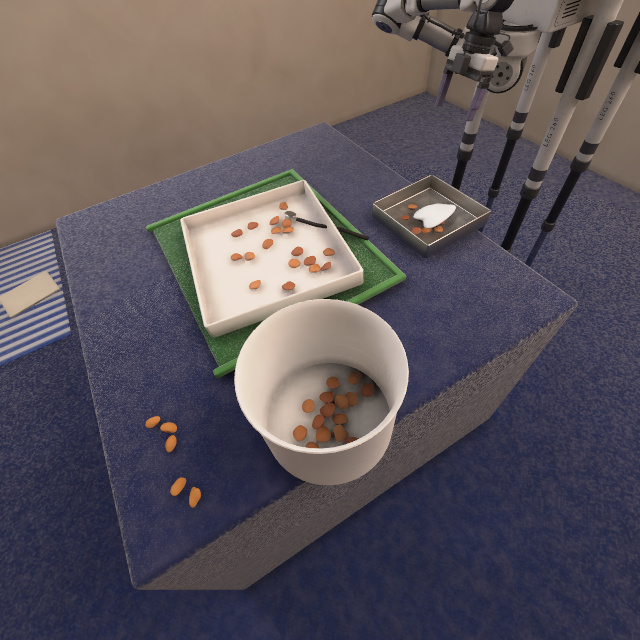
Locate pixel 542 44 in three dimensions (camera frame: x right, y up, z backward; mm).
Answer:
(773, 957, -1256)

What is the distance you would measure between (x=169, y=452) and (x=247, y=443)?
0.158m

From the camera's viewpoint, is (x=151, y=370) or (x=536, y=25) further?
(x=536, y=25)

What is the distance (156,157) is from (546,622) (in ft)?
10.041

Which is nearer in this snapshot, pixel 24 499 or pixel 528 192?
pixel 528 192

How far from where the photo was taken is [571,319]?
1.710m

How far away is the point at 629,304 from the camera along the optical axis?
173.6 centimetres

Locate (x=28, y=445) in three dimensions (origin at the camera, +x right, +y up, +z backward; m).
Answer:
(-1.244, -0.536, -1.543)

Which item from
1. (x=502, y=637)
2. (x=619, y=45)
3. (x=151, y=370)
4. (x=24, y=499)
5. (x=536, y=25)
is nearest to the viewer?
(x=151, y=370)

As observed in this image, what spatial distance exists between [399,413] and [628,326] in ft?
5.146

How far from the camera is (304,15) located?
237.8 centimetres

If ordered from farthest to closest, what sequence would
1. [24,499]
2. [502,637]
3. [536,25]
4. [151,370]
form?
[24,499], [502,637], [536,25], [151,370]

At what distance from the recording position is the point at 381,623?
1.110 m

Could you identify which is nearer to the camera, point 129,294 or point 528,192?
point 129,294

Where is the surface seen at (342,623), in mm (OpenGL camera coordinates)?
(69, -938, -1117)

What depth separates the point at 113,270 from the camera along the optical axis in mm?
1065

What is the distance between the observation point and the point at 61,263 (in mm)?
2239

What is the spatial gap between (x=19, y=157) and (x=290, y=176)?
1.920m

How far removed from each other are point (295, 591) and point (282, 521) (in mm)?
571

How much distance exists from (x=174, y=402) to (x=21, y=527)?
44.92 inches

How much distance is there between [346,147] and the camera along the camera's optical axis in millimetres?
1378

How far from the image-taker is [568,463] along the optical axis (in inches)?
52.69

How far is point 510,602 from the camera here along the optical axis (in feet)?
3.661
